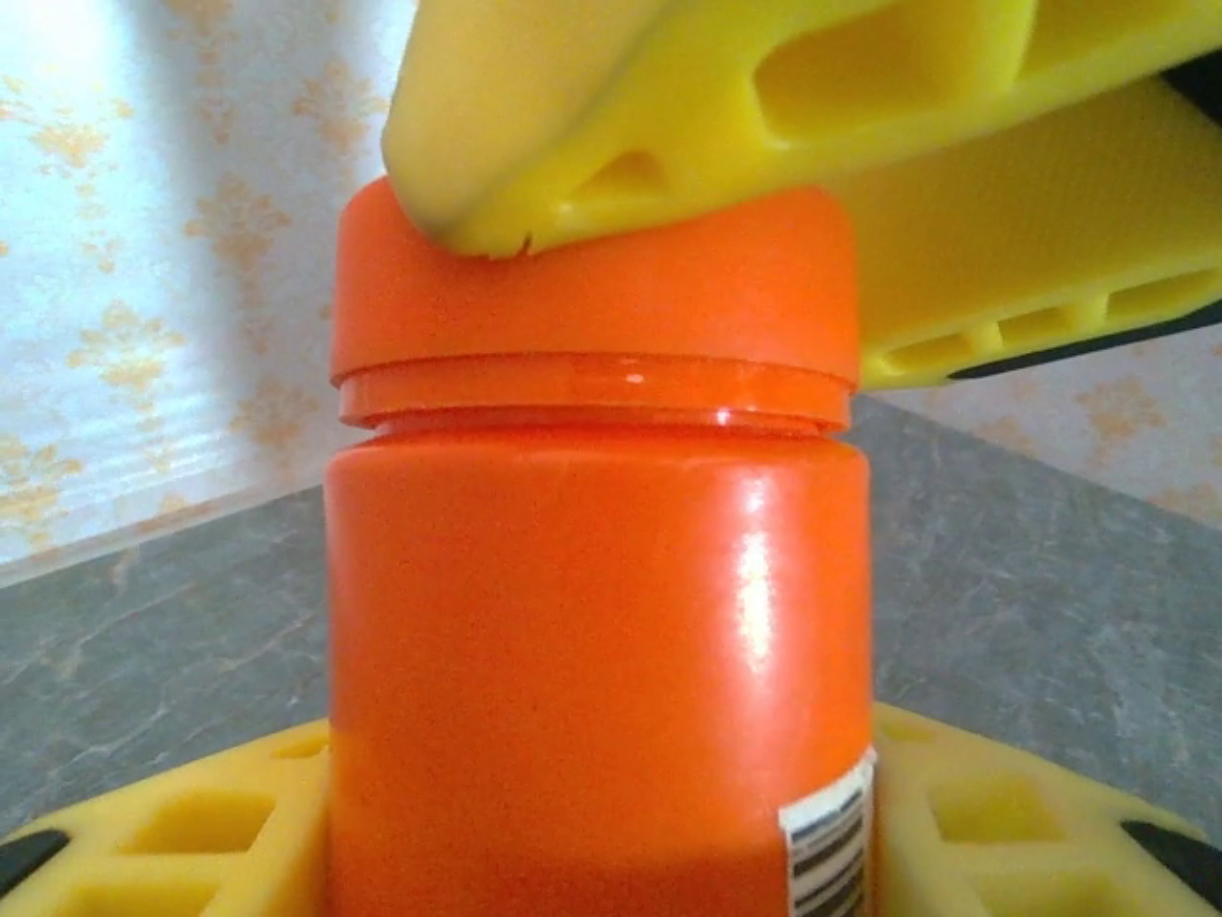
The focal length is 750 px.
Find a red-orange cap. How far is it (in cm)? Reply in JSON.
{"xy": [728, 306], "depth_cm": 5.7}
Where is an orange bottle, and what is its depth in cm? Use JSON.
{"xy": [600, 554], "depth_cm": 5.4}
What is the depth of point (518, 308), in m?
0.057
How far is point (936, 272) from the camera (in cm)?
7.2
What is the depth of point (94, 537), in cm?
44.2
